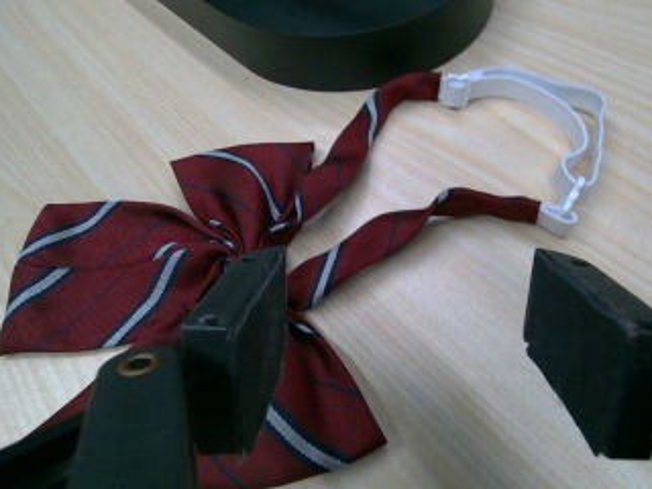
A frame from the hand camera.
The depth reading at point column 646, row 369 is sixty-one millimetres.
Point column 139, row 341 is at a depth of one hundred fifty-seven millimetres.
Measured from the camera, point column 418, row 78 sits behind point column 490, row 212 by thirty-six millimetres.
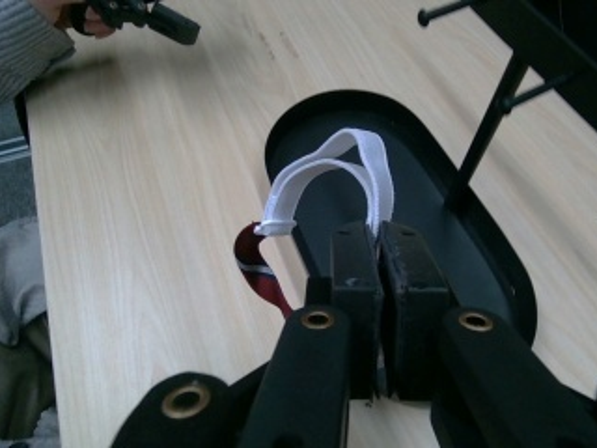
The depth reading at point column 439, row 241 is three hundred forty millimetres.
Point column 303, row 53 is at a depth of four hundred seventy-three millimetres.
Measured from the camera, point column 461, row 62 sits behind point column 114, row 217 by eighty-one millimetres.
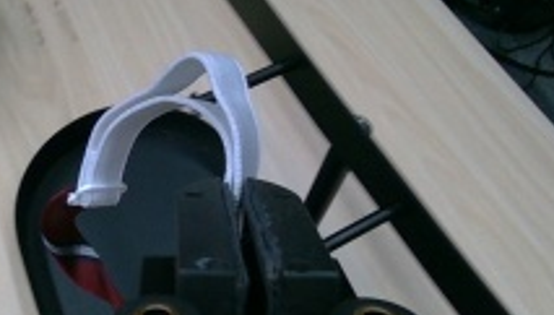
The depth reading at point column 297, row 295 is seventy-four millimetres.
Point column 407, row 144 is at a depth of four hundred forty-five millimetres.
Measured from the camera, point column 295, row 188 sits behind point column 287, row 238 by three hundred twenty-four millimetres.
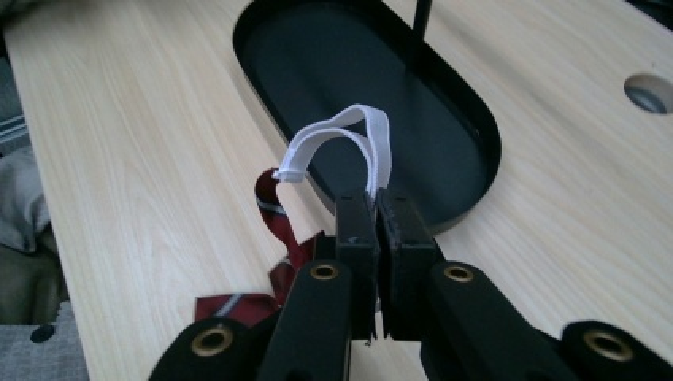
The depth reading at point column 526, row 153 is two hundred ninety-five millimetres.
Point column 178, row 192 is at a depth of two hundred eighty-eight millimetres.
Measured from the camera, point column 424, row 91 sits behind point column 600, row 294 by eighty-one millimetres.
